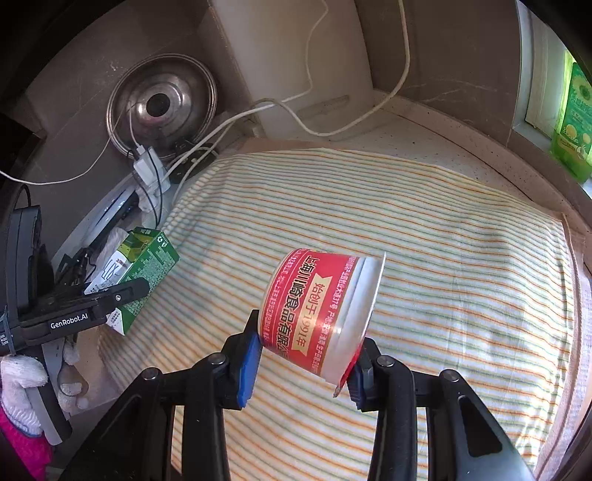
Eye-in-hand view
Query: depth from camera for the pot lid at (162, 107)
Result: 0.411 metres
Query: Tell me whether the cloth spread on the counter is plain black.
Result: No, the cloth is not plain black.
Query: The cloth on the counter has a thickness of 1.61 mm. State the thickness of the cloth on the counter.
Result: The cloth is 1.61 mm thick.
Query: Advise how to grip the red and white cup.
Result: Gently, without squeezing its sides.
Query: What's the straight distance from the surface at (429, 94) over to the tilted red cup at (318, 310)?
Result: 0.480 metres
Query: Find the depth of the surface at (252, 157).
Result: 0.378 metres
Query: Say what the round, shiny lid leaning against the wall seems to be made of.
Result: It seems to be made of metal.
